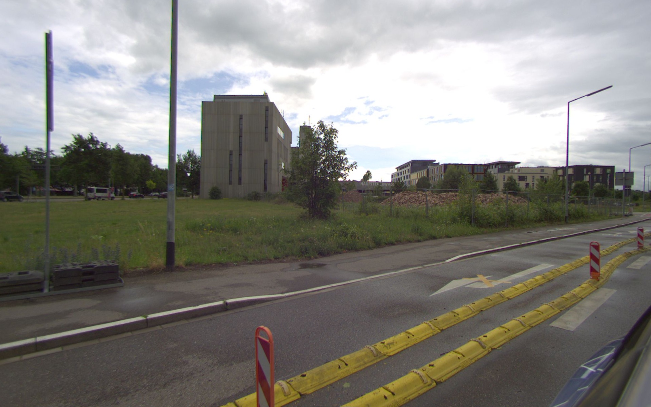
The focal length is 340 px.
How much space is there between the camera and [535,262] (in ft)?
28.2

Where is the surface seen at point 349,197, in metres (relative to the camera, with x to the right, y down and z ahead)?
(4.24, -0.24, 50.37)

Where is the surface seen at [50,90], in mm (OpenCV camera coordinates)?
(-3959, -1540, 4928)

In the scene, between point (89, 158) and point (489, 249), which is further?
point (89, 158)

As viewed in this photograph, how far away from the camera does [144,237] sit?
1019 centimetres

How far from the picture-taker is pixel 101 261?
17.5ft

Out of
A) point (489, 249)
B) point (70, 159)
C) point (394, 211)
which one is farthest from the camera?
point (70, 159)

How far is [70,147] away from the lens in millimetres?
52527

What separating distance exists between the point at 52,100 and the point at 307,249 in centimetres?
580

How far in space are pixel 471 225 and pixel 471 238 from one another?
2817 millimetres

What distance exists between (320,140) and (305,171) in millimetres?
1740

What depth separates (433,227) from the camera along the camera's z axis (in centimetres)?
1493

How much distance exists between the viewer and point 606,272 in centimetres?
693

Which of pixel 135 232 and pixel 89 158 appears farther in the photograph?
pixel 89 158

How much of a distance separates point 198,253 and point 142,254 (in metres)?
1.34

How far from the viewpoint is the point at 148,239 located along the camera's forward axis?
9.32 metres

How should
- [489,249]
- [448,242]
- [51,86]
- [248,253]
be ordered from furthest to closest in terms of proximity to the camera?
1. [448,242]
2. [489,249]
3. [248,253]
4. [51,86]

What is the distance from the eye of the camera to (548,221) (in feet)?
70.3

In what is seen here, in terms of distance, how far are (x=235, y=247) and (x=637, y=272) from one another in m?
9.13

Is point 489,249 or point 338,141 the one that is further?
point 338,141

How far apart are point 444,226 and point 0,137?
8368cm

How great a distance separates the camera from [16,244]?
9.24 meters

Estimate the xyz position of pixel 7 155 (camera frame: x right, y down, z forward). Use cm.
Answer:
(-6099, -823, 6557)
